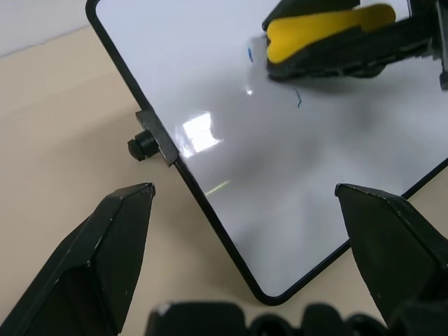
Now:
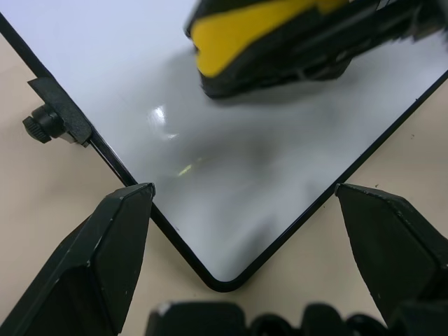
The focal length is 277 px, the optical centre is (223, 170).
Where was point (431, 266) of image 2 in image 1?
on the gripper
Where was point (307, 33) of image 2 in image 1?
moved
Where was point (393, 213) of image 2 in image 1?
on the gripper
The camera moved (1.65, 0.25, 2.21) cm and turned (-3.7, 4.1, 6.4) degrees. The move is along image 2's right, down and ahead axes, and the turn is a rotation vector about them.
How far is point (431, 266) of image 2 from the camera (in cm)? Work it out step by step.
In image 1: it moves with the camera, so can't triangulate
Depth by eye ≈ 6.0 cm
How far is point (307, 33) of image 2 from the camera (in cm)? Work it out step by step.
In image 1: it moved, so can't triangulate
Depth by eye ≈ 8.8 cm
